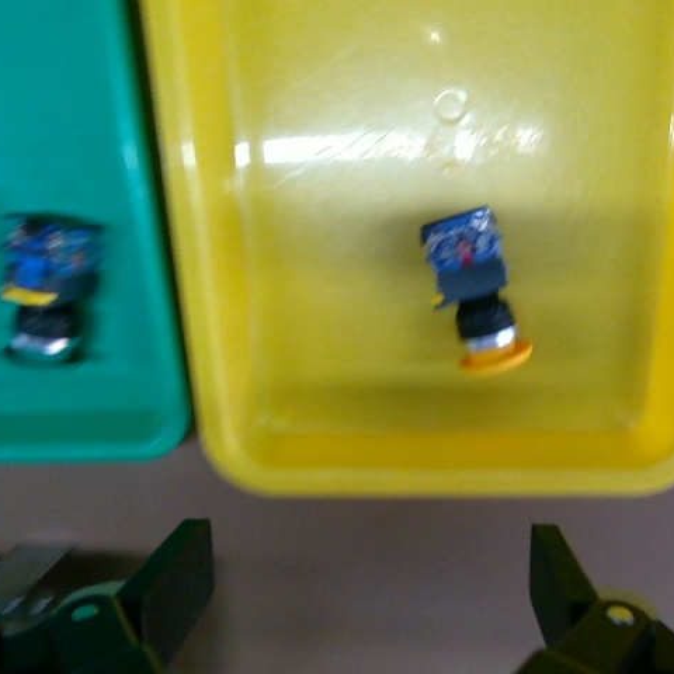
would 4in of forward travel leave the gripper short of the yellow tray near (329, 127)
Yes
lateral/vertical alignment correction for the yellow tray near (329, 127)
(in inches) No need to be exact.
1in left / 6in up
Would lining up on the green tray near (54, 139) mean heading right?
No
